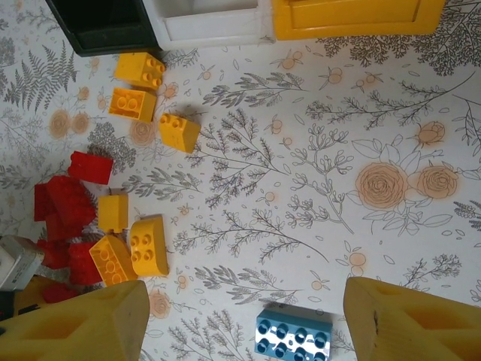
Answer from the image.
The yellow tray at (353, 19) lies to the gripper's right.
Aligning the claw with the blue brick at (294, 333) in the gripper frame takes 0.043 m to the right and 0.148 m down.
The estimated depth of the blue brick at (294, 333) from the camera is 0.244 m.
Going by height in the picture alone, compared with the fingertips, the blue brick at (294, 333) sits lower.
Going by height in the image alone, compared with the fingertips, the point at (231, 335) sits lower.
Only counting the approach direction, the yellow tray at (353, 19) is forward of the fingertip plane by 0.184 m.
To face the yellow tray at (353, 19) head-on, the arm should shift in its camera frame up.
